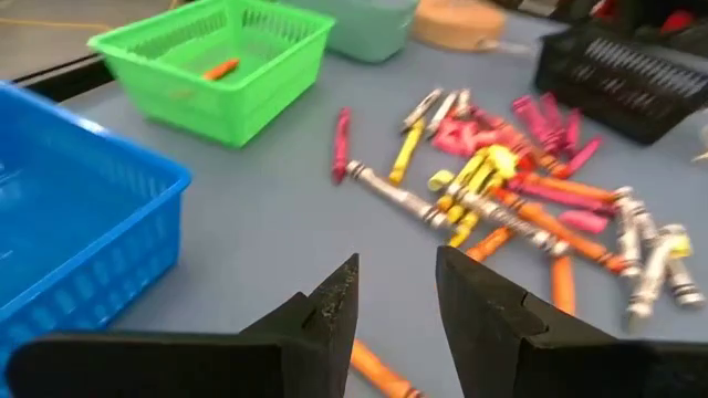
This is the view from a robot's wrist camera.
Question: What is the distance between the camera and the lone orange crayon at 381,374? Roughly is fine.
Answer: About 16 centimeters.

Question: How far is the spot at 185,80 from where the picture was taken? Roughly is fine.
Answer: About 22 centimeters.

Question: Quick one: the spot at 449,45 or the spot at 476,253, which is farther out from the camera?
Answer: The spot at 449,45.

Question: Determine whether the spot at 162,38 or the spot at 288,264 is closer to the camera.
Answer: The spot at 288,264.

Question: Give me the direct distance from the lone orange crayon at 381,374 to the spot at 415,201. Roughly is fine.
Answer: About 11 centimeters.

